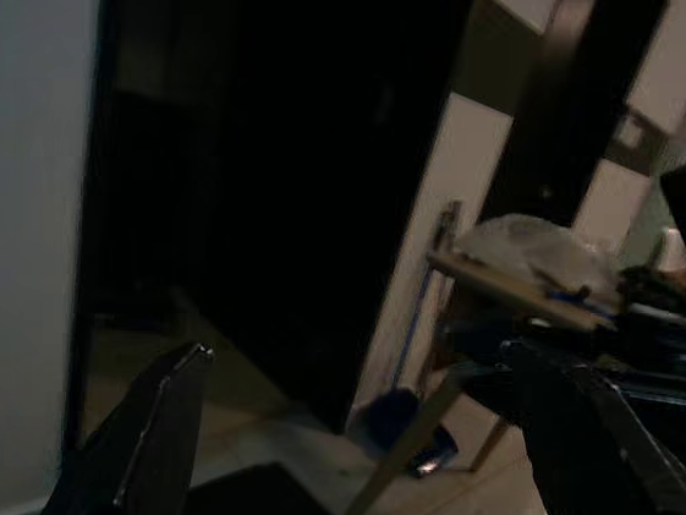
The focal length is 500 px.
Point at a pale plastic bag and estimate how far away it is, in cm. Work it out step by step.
Pixel: (521, 245)
Opposite edges: (476, 227), (616, 283)
Span in the image = sqrt((616 - 476)^2 + (283 - 227)^2) = 151 px
Physical span: about 27.4 cm
Depth = focal length * physical span / span in the image = 500 * 27.4 / 151 = 90.7 cm
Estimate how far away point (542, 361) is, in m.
0.10
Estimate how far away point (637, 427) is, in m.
0.07
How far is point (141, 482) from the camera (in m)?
0.07
